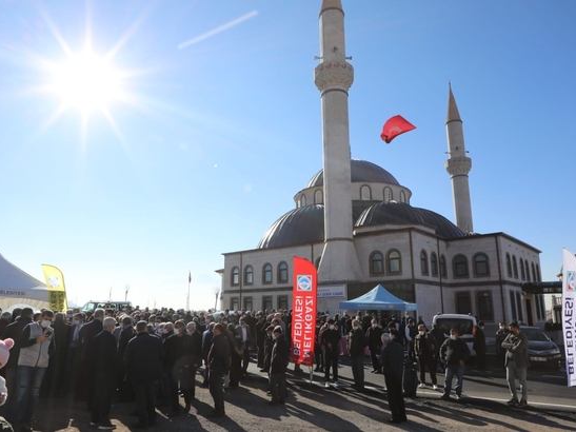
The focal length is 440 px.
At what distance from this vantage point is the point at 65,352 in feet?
32.0

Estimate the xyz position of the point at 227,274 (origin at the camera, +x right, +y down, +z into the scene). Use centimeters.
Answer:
(-539, 526, 3999)

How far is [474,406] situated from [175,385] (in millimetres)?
6248

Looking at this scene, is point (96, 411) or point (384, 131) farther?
point (384, 131)

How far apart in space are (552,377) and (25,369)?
13685mm

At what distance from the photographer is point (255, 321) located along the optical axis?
1688 cm

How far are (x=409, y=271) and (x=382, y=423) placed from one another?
21642 millimetres

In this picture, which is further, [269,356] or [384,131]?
[384,131]

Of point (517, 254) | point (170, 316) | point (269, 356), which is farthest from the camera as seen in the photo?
point (517, 254)

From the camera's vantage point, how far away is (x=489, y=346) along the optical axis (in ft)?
76.9

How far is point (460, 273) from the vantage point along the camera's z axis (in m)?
32.8

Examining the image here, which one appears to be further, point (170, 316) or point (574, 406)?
point (170, 316)

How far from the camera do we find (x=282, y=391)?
9.70 m

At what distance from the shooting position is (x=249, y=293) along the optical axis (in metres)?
37.9

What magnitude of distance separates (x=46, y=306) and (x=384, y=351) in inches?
775

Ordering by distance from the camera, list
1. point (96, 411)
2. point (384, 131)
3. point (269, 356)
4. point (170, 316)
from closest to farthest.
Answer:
point (96, 411)
point (269, 356)
point (170, 316)
point (384, 131)

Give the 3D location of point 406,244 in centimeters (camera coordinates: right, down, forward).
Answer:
(782, 190, 2913)

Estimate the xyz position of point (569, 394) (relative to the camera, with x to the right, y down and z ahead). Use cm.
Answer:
(667, 423, 1051)

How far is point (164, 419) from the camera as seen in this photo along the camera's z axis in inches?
314

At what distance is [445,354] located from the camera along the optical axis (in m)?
10.1

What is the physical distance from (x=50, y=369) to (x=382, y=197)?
36024 millimetres

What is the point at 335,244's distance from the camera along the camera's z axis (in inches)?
1183

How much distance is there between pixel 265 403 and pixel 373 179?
115 feet
